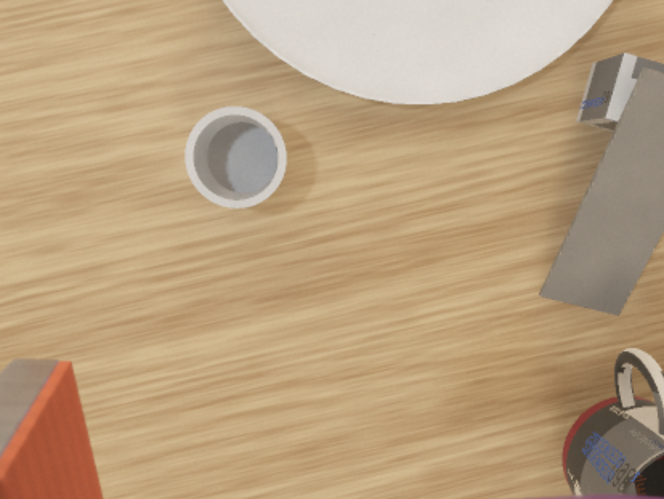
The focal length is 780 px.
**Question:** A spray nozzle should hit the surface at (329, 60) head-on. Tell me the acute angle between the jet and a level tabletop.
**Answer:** about 69°

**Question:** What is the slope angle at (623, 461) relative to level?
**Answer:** about 89°

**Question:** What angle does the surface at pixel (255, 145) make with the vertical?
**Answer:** about 90°

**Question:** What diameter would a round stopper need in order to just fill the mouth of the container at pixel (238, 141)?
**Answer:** about 1.7 inches

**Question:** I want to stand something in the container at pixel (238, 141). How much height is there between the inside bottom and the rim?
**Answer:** about 1.7 inches

